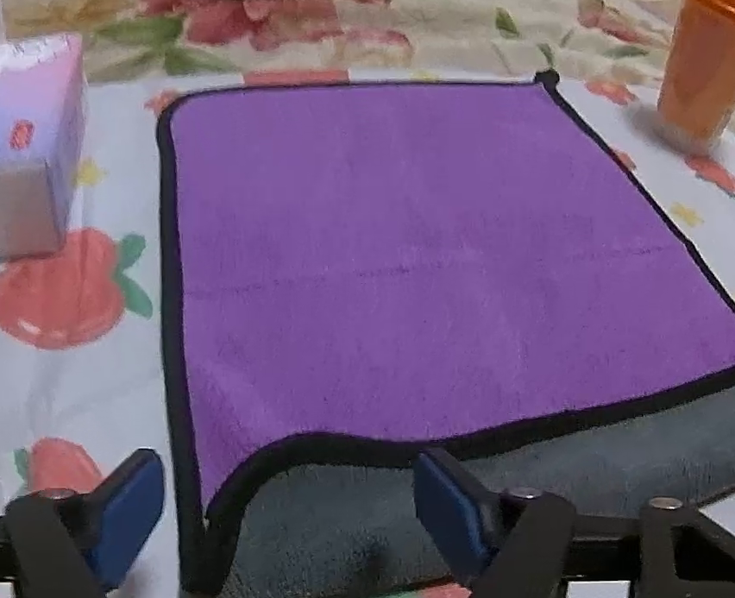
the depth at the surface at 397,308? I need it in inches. 11.0
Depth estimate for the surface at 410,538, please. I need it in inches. 7.6
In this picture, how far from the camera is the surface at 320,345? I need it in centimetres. 26.0
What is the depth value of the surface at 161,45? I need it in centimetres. 51.4
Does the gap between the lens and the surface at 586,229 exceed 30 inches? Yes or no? no
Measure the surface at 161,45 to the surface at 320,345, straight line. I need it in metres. 0.386
